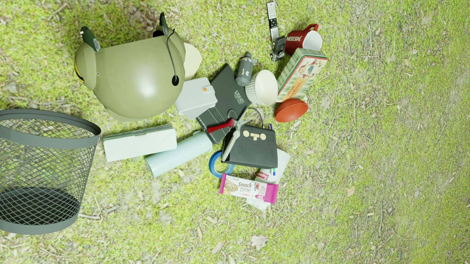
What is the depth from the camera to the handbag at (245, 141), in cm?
112.8
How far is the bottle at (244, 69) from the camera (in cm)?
106.5
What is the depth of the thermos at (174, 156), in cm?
102.0
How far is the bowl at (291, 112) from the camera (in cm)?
118.2
